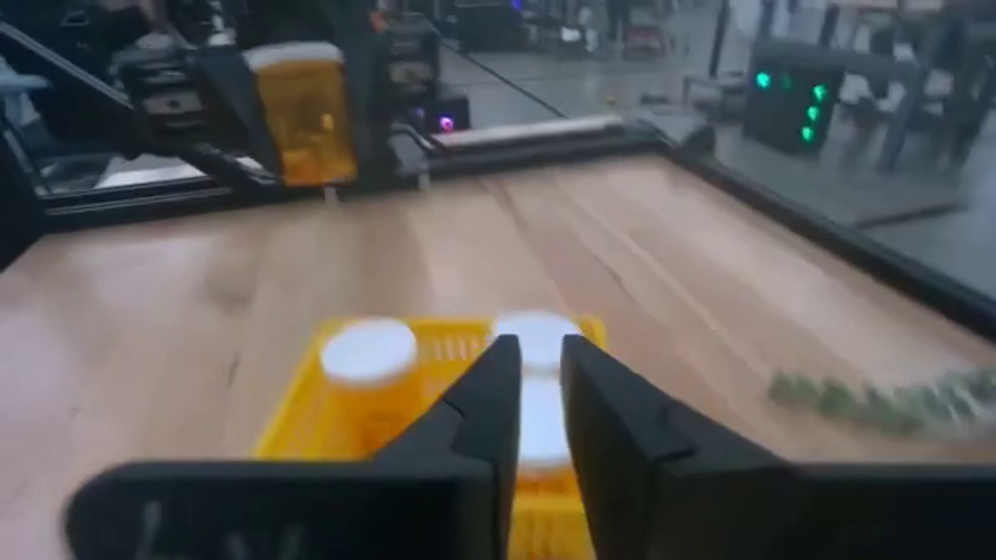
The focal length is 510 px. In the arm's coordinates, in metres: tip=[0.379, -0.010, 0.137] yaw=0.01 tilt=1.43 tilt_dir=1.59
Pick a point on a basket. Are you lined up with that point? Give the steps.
Basket: pixel (305, 434)
Spot straight below the gripper: below the picture
Gap right in the picture ≈ -0.102 m
Gap up in the picture ≈ 0.080 m
Picture right, in the arm's axes = (cos(yaw), sin(yaw)) = (cos(0.01), sin(0.01)) = (1.000, 0.010)
Picture up, in the arm's axes = (-sin(yaw), cos(yaw)) = (-0.010, 1.000)
Move = gap right · picture right + gap up · picture up = -0.102 · (1.000, 0.010) + 0.080 · (-0.010, 1.000) = (-0.103, 0.079) m
Goal = tip + move = (0.379, -0.010) + (-0.103, 0.079) = (0.276, 0.069) m
Length of the move = √((-0.103)² + 0.079²) = 0.130 m
Lined up (within 0.02 m)? 0.130 ≥ 0.02, so no
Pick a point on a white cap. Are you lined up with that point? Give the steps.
White cap: pixel (371, 350)
Spot straight below the gripper: below the picture
Gap right in the picture ≈ -0.075 m
Gap up in the picture ≈ 0.109 m
Picture right, in the arm's axes = (cos(yaw), sin(yaw)) = (cos(0.01), sin(0.01)) = (1.000, 0.010)
Picture up, in the arm's axes = (-sin(yaw), cos(yaw)) = (-0.010, 1.000)
Move = gap right · picture right + gap up · picture up = -0.075 · (1.000, 0.010) + 0.109 · (-0.010, 1.000) = (-0.076, 0.108) m
Goal = tip + move = (0.379, -0.010) + (-0.076, 0.108) = (0.303, 0.098) m
Length of the move = √((-0.076)² + 0.108²) = 0.132 m
Lined up (within 0.02 m)? 0.132 ≥ 0.02, so no
